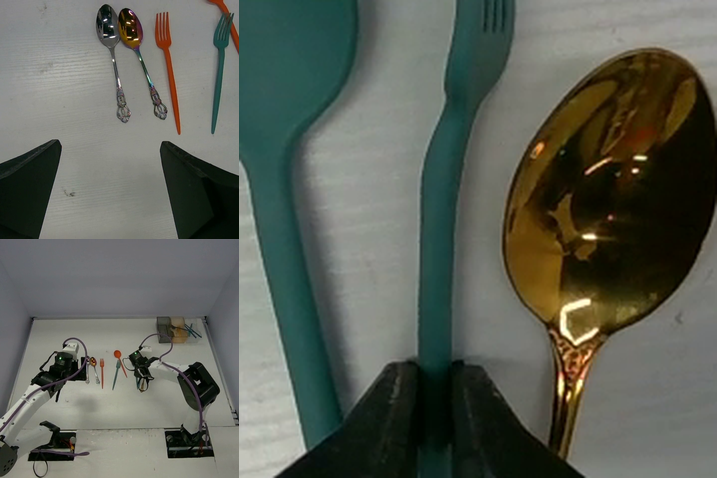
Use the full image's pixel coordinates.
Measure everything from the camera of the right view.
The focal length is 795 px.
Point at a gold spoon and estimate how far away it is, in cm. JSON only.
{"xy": [611, 195], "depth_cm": 12.5}
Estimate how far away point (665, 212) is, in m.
0.126
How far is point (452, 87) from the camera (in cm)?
13.2
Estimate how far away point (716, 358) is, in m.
0.148
